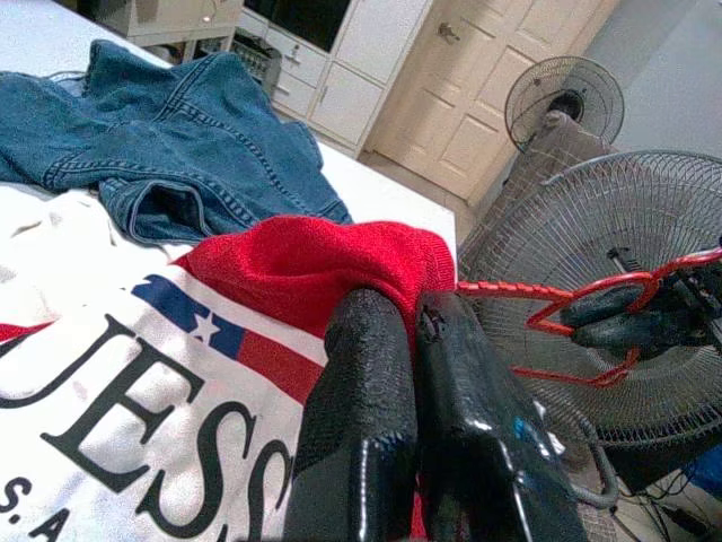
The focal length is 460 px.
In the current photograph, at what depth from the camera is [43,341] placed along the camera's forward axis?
0.542 ft

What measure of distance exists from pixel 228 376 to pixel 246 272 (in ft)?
0.149

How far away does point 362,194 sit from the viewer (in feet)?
2.015

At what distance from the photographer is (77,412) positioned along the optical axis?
15.1 cm

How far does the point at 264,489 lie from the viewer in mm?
140

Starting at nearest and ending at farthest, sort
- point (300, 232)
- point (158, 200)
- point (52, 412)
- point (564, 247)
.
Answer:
1. point (300, 232)
2. point (52, 412)
3. point (158, 200)
4. point (564, 247)

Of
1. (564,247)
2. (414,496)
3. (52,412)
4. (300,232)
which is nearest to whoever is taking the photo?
(414,496)

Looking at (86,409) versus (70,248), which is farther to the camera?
(70,248)

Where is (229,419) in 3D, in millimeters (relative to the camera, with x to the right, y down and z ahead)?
(-44, 47, 148)

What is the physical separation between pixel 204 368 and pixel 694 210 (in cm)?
64.6

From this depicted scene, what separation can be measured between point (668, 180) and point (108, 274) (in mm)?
640

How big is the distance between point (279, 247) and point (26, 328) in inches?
7.57

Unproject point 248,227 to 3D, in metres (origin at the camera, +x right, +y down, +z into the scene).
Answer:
(-0.092, -0.036, 0.358)

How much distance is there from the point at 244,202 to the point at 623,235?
1.655 ft

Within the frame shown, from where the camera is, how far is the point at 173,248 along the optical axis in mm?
314

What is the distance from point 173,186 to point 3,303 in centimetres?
12.0

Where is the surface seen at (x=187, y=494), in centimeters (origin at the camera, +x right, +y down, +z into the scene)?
(-5.5, 6.8, 14.2)

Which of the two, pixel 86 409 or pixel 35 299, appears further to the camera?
pixel 35 299

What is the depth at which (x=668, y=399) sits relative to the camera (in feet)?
2.212

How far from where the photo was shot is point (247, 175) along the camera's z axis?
412 millimetres

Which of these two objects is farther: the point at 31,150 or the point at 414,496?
the point at 31,150

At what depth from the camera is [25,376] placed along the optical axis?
6.23 inches

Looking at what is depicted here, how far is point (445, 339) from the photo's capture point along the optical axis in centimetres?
7.1
